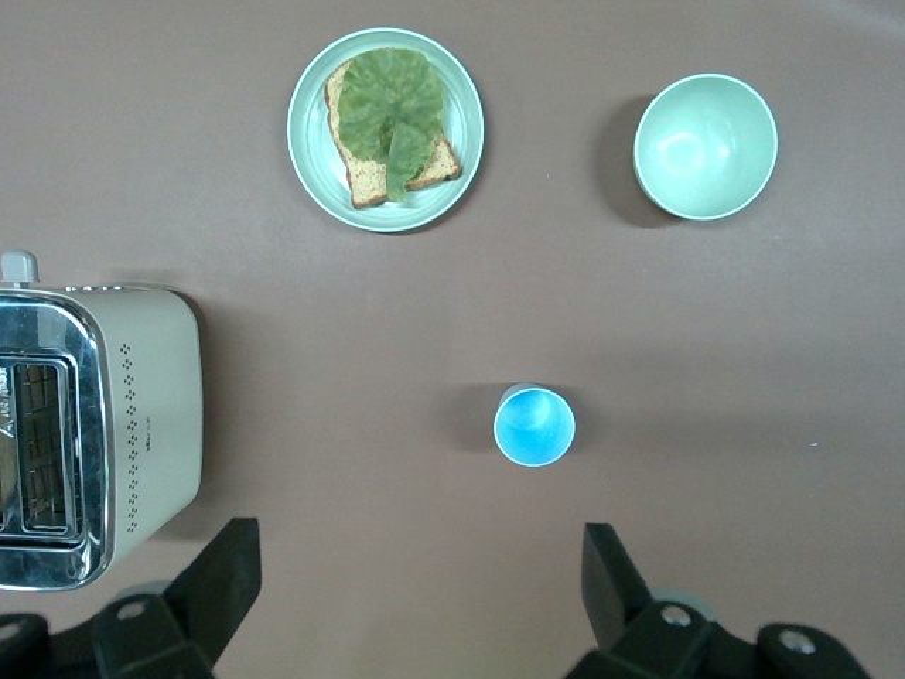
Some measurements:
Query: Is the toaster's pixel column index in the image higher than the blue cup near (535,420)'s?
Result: No.
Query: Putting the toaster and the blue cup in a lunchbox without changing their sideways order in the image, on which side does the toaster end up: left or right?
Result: Left.
